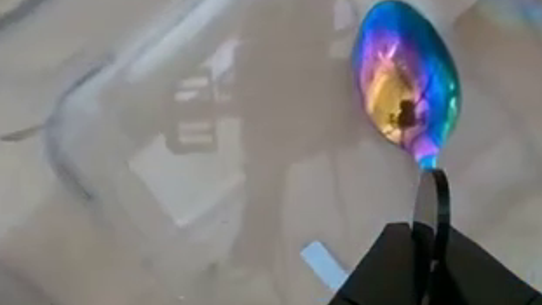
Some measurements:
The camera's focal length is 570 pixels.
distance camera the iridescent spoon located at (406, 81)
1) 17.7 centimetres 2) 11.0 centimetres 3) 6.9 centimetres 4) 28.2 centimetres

1)

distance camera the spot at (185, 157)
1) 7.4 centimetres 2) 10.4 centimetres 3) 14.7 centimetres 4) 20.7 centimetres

4)

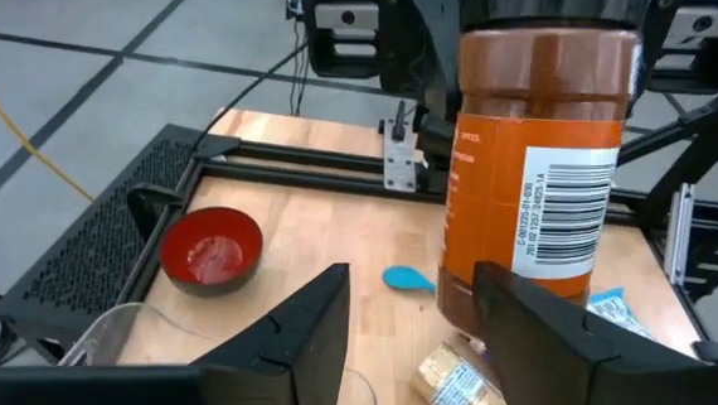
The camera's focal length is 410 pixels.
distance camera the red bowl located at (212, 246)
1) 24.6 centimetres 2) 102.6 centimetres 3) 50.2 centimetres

3)

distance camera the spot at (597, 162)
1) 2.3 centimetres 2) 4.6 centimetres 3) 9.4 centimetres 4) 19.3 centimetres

3)

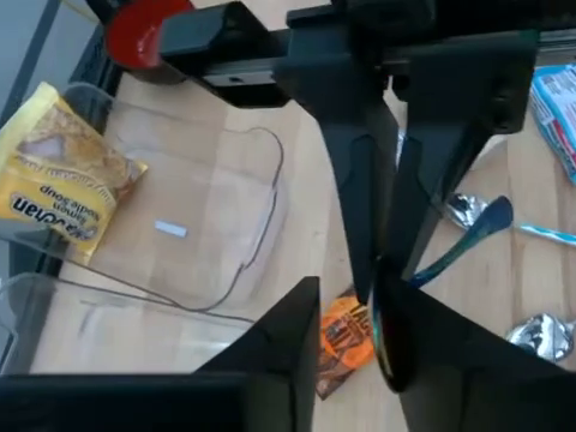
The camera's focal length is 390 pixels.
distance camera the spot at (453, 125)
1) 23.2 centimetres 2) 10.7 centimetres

2)

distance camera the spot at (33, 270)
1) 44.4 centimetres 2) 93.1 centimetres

1)

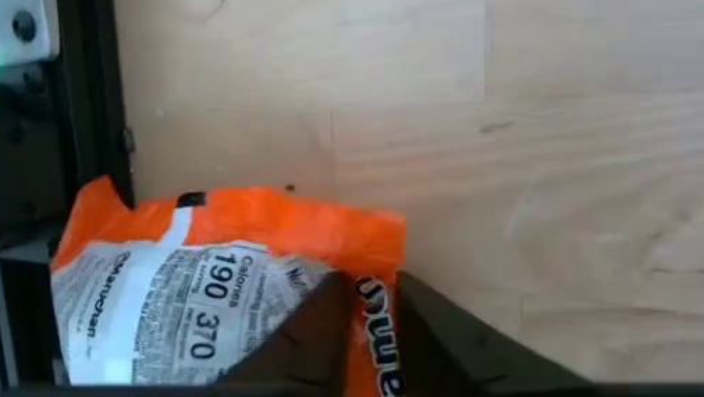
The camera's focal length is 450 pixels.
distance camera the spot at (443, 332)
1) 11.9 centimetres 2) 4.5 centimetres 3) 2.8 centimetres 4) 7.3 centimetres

4)

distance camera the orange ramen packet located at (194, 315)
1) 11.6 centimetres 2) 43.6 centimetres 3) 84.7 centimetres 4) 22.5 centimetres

1)

